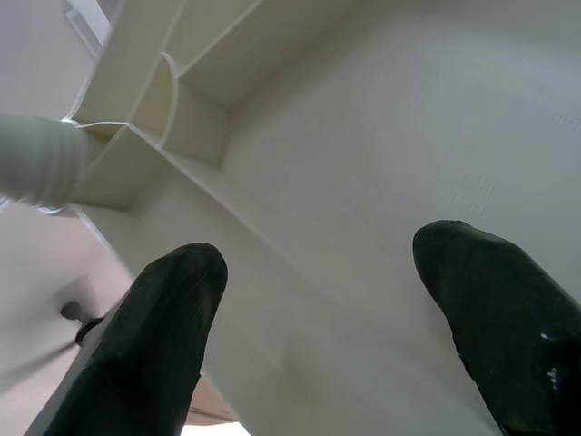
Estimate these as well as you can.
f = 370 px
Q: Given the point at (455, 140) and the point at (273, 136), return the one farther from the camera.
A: the point at (273, 136)
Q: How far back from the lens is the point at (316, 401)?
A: 10.8 cm
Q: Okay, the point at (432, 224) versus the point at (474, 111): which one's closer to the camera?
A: the point at (432, 224)
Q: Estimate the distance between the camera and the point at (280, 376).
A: 11.7 cm
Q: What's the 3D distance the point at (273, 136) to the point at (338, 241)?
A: 5.6 cm
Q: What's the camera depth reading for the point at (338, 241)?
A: 12.5 cm
